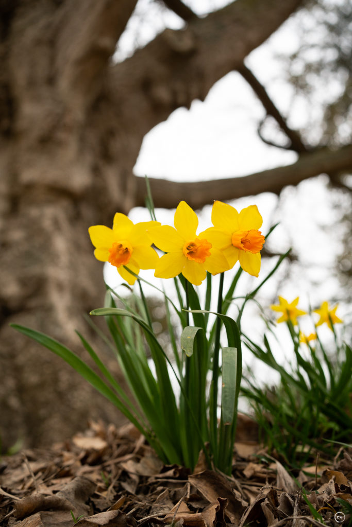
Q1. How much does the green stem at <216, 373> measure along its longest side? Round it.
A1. From one end to the other, the green stem at <216, 373> is roughly 15 centimetres.

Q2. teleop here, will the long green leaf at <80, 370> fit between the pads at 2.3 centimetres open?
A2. Yes

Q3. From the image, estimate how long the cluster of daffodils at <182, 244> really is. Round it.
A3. Measured along its longest side, the cluster of daffodils at <182, 244> is about 12 centimetres.

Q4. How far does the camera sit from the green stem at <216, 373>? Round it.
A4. From the viewpoint of this photo, the green stem at <216, 373> is 38 centimetres away.

